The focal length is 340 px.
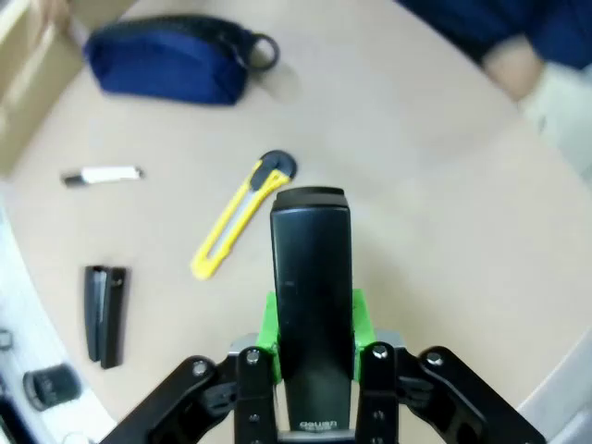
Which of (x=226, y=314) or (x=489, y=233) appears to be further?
(x=226, y=314)

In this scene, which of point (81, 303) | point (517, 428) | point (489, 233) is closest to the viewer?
point (517, 428)

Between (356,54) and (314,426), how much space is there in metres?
0.328

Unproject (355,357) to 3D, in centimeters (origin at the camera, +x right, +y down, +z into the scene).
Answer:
(2.2, 4.7, 11.5)

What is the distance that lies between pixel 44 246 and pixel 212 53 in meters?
0.348

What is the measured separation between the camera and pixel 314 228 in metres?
0.114

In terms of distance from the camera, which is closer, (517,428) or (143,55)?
(517,428)

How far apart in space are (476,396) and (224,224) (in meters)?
0.275

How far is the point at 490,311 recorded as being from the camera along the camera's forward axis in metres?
0.270

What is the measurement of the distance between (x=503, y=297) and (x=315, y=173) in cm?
21.4

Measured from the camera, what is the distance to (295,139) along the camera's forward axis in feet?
1.040

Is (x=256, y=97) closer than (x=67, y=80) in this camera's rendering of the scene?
Yes

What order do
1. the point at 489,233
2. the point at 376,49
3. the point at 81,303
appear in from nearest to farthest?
the point at 489,233 → the point at 376,49 → the point at 81,303

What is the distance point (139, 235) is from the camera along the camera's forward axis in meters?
0.344

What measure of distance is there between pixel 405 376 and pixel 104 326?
1.105 feet

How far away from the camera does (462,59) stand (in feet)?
0.953

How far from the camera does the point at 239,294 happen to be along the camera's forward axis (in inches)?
12.47

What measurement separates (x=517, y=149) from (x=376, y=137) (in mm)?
144

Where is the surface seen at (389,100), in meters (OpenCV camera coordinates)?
(0.091, -0.124, 0.302)

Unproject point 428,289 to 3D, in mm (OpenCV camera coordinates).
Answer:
(119, 55, 283)

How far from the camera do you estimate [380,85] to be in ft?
1.000

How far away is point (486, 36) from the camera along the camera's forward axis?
0.337 meters

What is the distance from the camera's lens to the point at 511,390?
0.851ft
